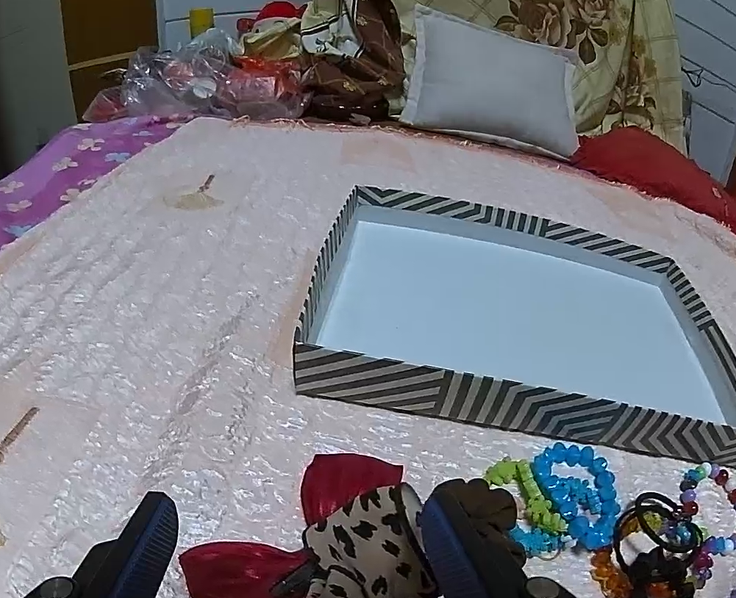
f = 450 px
Who's closer to the camera, pixel [541, 549] or pixel [257, 235]? pixel [541, 549]
Say the depth of pixel [288, 286]. In centimetres, please. No need to be exact. 33
What's the z-distance of pixel [474, 361] from the camera (centimetres)? No need to be exact. 28
